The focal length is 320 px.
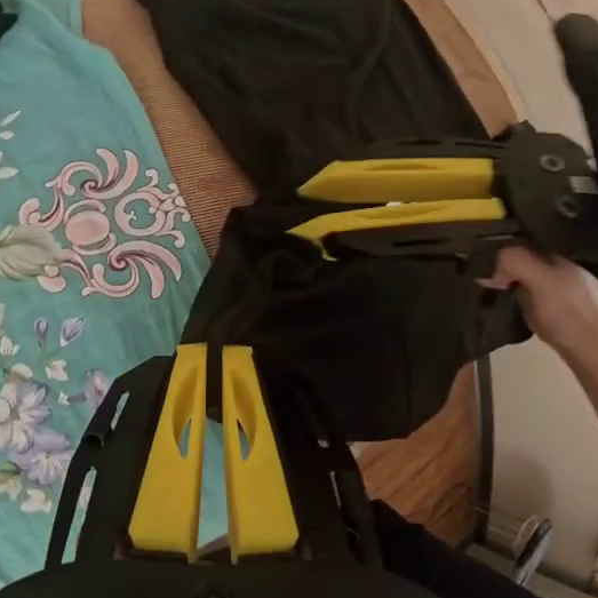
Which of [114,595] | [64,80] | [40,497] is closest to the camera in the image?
[114,595]

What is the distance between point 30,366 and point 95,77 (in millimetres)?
324

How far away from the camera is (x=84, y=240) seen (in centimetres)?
24.5

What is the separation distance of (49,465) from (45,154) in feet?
0.987

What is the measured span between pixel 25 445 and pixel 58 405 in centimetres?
5.2

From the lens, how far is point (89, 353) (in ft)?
0.760

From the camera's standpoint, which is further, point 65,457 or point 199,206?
point 199,206

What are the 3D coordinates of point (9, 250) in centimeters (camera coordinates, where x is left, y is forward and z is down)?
(25.2, 21.0, -5.5)

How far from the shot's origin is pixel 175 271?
0.285 metres

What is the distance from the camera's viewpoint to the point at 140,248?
27.1 cm

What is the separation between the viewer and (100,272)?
24.8cm

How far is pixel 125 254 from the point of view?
0.862ft

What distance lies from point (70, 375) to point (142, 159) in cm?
22.4

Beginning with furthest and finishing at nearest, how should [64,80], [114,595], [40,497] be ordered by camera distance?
[64,80]
[40,497]
[114,595]

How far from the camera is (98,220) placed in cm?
25.5

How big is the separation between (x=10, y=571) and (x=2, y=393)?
0.197 metres

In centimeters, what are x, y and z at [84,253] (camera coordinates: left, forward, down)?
(18.7, 24.3, -4.7)

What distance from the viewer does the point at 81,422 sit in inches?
8.40

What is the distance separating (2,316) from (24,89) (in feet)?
0.849

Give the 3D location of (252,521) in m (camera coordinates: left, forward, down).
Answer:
(0.008, 0.059, 0.048)

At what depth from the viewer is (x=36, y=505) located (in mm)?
182

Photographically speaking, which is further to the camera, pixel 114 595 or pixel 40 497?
pixel 40 497

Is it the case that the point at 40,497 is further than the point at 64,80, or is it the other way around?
the point at 64,80
